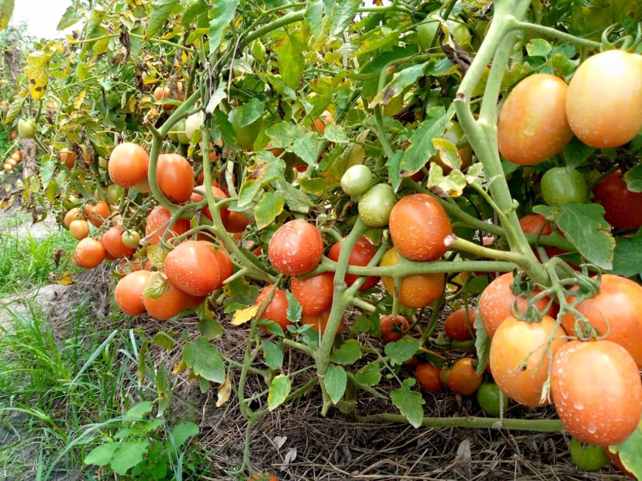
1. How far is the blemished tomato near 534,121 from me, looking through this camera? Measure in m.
0.498 meters.
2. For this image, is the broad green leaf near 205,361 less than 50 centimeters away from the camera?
No.
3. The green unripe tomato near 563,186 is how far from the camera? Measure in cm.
58.4 centimeters.
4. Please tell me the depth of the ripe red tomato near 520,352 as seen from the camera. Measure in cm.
47.5 centimeters.
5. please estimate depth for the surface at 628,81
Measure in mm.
456 millimeters.
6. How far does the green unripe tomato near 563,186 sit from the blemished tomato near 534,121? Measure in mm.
109 millimeters.
